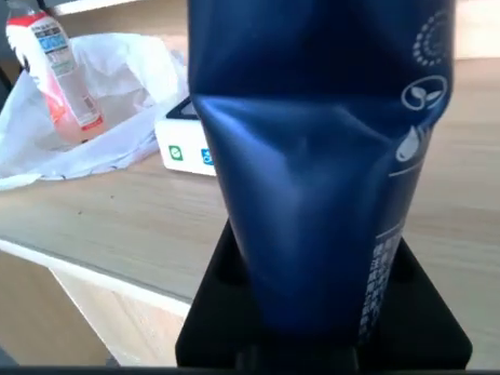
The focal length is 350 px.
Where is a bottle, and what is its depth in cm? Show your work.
Position in the image: (37, 38)
Edges: (31, 77), (73, 54)
Size in the image = √((73 - 31)² + (77 - 54)²) = 48 px
Real size ≈ 6.5 cm
Distance from the camera = focal length · real size / size in the image = 350 · 6.5 / 48 = 47.4 cm
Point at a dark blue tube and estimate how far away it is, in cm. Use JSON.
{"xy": [320, 70], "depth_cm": 4.5}
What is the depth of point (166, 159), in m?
0.384
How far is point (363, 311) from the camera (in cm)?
6.7
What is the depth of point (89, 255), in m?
0.298
